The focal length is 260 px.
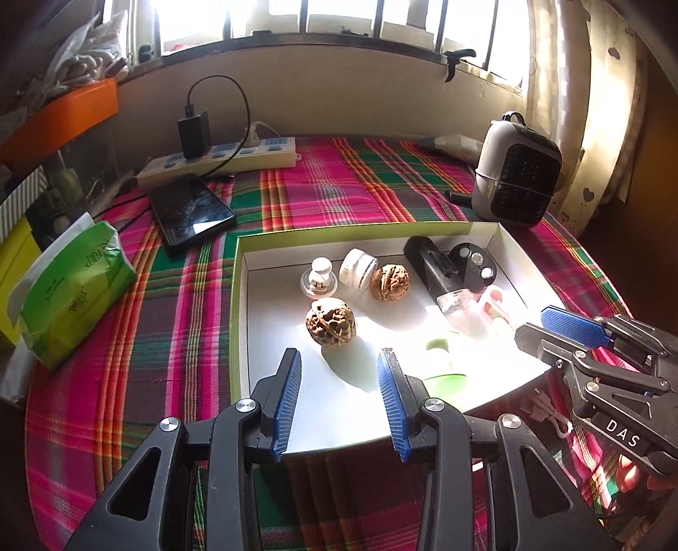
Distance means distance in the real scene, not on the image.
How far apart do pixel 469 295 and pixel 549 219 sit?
348 mm

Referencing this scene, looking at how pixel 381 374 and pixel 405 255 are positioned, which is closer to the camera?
pixel 381 374

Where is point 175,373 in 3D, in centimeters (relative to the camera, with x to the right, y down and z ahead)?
(-10.8, 6.3, 13.9)

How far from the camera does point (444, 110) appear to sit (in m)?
0.47

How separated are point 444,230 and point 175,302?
0.23 metres

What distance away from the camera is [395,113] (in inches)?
18.28

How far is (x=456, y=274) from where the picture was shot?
0.619 ft

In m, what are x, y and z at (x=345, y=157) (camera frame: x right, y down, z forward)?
(0.011, -0.190, 0.390)

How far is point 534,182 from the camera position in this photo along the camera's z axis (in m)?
0.24

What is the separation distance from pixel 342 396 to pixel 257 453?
86 millimetres

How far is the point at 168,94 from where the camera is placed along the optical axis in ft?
1.05

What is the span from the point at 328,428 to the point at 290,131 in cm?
50.4

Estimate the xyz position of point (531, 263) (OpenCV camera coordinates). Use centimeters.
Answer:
(17.2, -1.3, 18.8)

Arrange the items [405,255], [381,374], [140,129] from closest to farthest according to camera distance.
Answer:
[381,374] < [405,255] < [140,129]

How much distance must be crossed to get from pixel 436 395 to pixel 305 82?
1.696ft

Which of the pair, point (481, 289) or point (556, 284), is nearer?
point (481, 289)

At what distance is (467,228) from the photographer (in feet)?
0.72

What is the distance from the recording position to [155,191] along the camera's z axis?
0.28m

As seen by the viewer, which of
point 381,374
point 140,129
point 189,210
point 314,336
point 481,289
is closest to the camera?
point 381,374

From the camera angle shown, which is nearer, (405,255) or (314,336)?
(314,336)

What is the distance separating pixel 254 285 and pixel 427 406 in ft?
0.51

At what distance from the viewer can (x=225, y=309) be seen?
0.18m

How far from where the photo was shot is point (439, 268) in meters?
0.19
